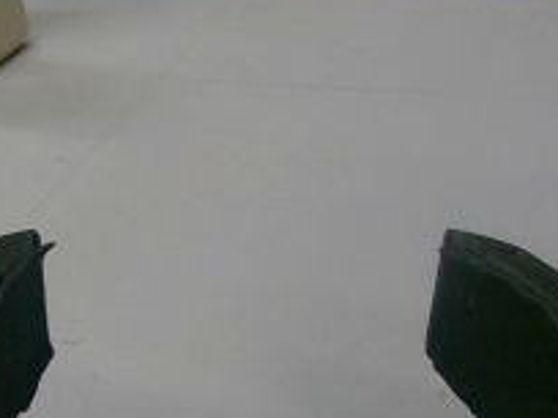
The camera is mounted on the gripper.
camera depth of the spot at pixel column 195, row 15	418 mm
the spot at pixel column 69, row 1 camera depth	465 mm
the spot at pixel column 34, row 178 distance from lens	268 mm
